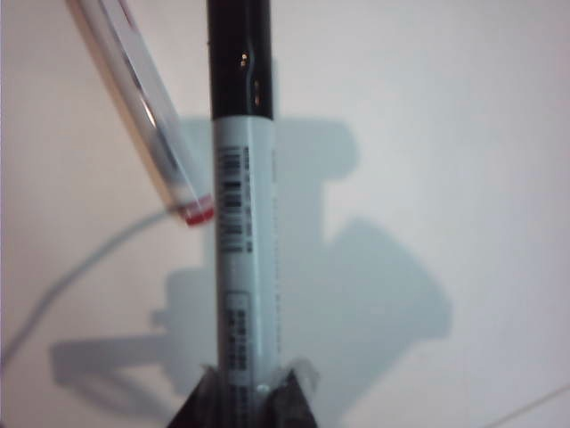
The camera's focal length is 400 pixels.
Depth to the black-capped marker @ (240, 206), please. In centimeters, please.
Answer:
Approx. 9.3 cm.
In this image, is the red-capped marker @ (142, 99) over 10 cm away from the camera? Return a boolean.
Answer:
True
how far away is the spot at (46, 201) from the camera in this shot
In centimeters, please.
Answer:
Approx. 17.3 cm.
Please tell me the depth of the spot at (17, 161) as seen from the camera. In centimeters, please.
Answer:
Approx. 16.8 cm.
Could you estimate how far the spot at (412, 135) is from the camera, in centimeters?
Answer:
Approx. 19.9 cm.
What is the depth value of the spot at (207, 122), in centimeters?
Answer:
Approx. 17.9 cm.
